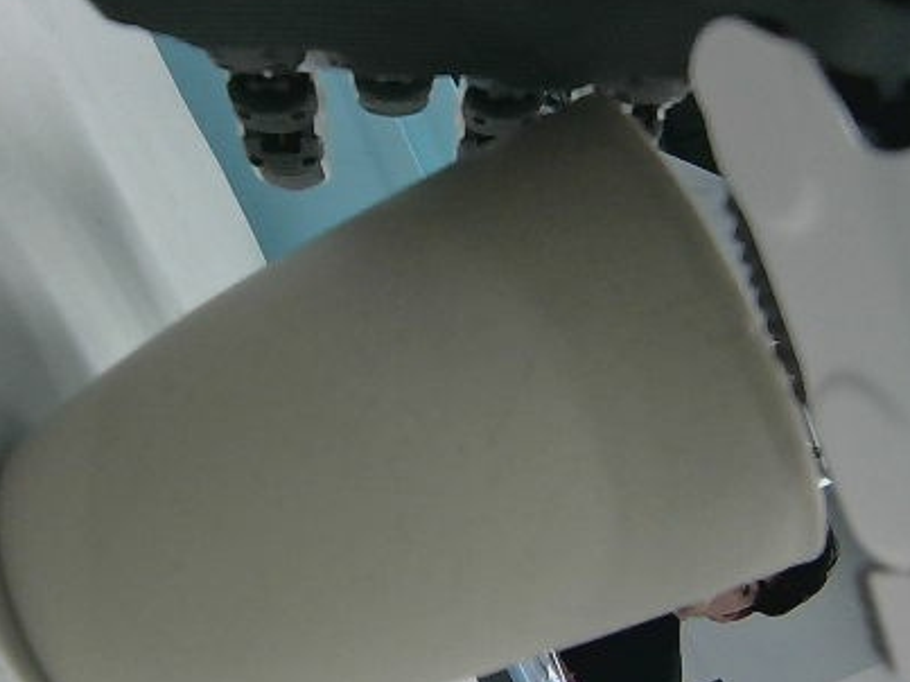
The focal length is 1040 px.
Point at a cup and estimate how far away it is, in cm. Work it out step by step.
Position in the image: (416, 446)
Edges: (15, 612), (752, 307)
Size in the image = sqrt((752 - 15)**2 + (612 - 307)**2) = 798 px
Actual size ~ 8.5 cm
Distance from the camera = focal length * actual size / size in the image = 1040 * 8.5 / 798 = 11.1 cm
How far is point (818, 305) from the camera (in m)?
0.077
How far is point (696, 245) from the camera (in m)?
0.104
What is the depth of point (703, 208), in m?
0.107
